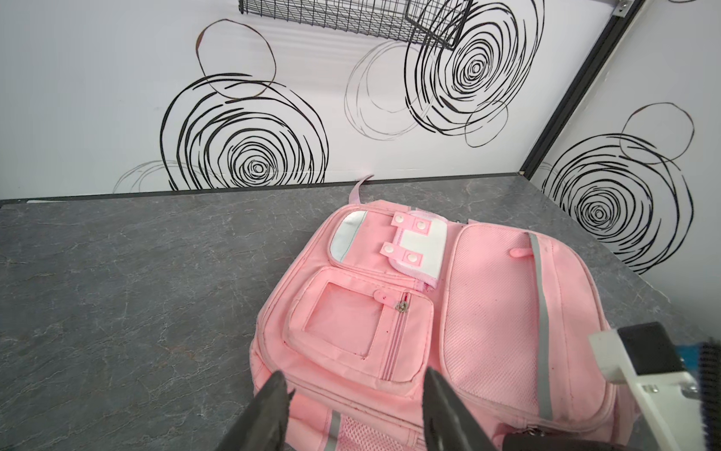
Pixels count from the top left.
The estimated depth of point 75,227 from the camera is 437 millimeters.
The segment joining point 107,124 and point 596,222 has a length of 1055 millimeters.
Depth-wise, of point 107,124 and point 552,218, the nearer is point 107,124.
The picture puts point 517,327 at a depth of 316 millimeters.
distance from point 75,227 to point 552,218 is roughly 943 millimeters
